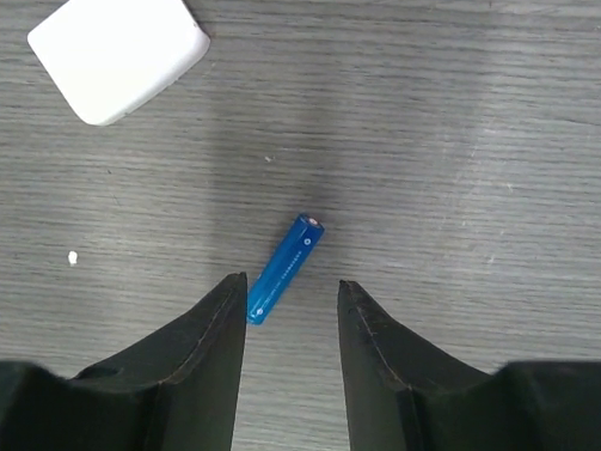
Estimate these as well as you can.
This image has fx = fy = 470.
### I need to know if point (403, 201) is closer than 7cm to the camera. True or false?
False

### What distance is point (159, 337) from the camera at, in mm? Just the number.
94

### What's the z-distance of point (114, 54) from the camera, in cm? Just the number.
14.6

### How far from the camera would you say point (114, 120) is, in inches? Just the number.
6.1

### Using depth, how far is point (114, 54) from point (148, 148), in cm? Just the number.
3.1

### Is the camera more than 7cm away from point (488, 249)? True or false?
True

